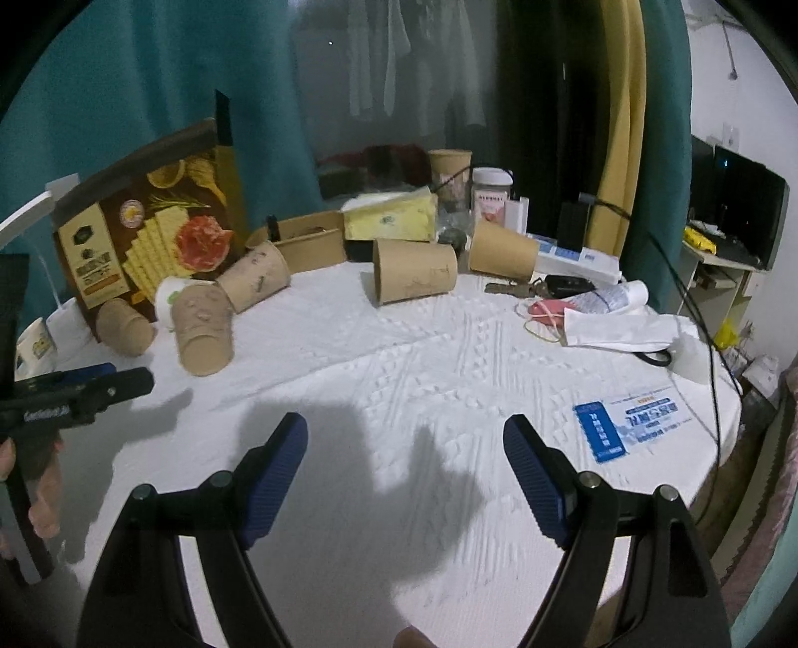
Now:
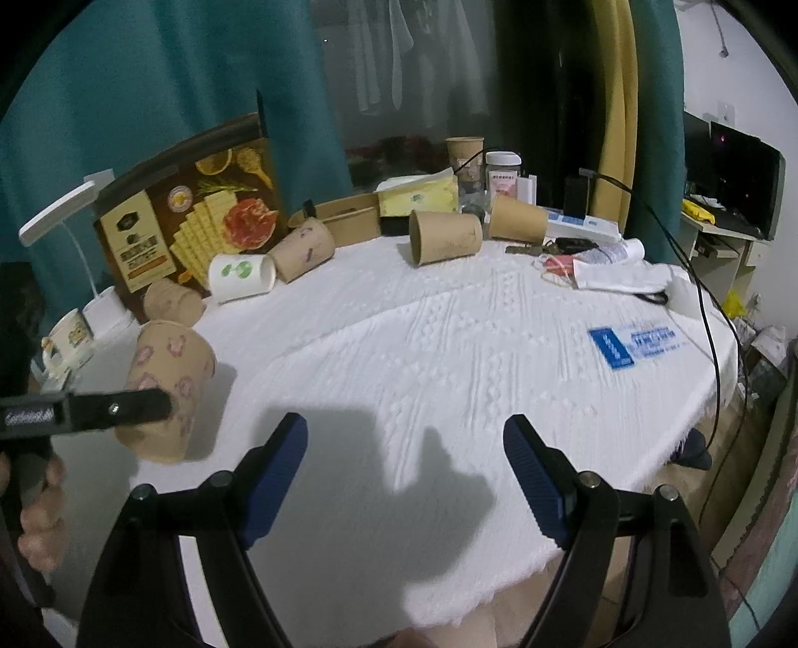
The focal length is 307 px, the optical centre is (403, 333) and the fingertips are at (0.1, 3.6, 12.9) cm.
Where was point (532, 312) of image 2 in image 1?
[508, 379]
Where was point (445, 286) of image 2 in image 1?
[406, 335]
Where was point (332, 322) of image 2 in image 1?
[274, 372]
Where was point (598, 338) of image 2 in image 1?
[585, 417]
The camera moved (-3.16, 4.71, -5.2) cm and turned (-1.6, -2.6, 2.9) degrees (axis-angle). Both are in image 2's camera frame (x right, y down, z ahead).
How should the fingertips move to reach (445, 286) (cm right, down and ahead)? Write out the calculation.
Match in image 1: (406, 335)
Lens distortion: small
Corrected for the turn = (406, 335) rotated by (1.6, 2.6, -2.9) degrees = (420, 326)
Parallax in y = 326 - 286 = 40 px
Pixels from centre = 326 - 333 = -7 px
Depth = (focal length · move down - pixels from centre · move ahead) / parallax = (307 · 4.71 - (-7) · (-5.2)) / 40 = (1445.97 - 36.4) / 40 = 1409.57 / 40 = 35.2 cm
Right of the camera = (x - centre x) · depth / focal length = (445 - 403) · 35.2 / 307 = 4.8 cm
Down from the camera = (y - centre y) · depth / focal length = (286 - 333) · 35.2 / 307 = -5.4 cm
From the fingertips = (right, down, depth) - fingertips = (4.8, -5.4, 35.2) - (0.1, 3.6, 12.9) = (4.7, -9.0, 22.3) cm
Between the fingers? no
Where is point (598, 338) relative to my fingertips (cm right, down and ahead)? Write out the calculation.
Match in image 1: (585, 417)
Lens distortion: too large to triangulate
Depth ≈ 24.6 cm
Right of the camera ≈ 18.4 cm
Down from the camera ≈ 0.4 cm
From the fingertips = (right, down, depth) - fingertips = (18.4, 0.4, 24.6) - (0.1, 3.6, 12.9) = (18.3, -3.2, 11.7) cm
Between the fingers? no
